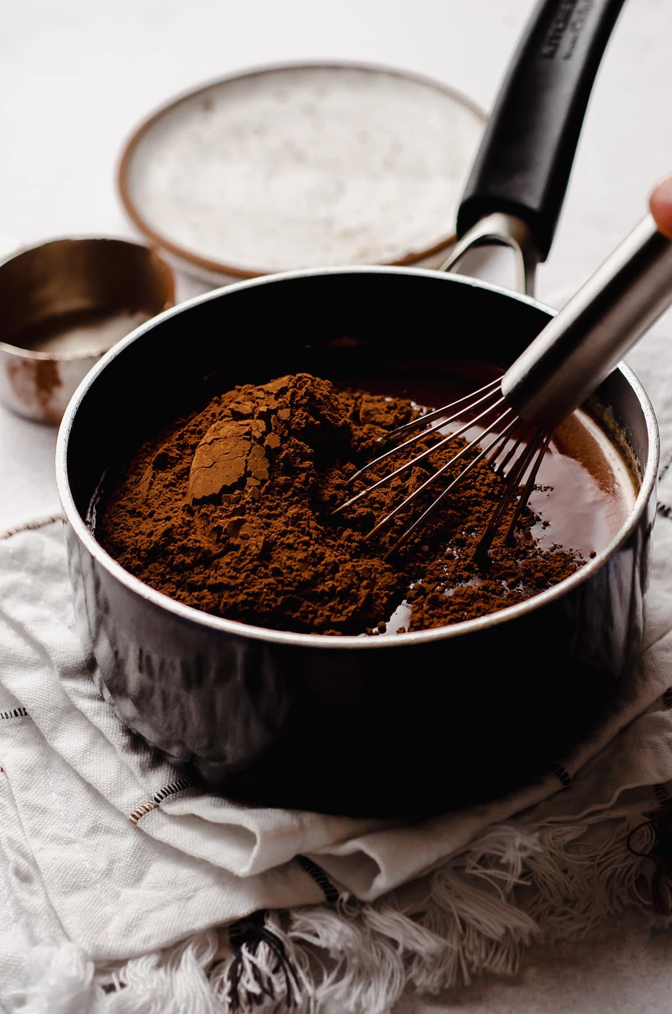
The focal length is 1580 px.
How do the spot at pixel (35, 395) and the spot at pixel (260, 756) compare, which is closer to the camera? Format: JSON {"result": "spot at pixel (260, 756)"}
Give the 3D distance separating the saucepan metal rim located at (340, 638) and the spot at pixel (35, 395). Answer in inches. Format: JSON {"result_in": 9.7}
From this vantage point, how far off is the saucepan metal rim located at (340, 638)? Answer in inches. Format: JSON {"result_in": 16.5}
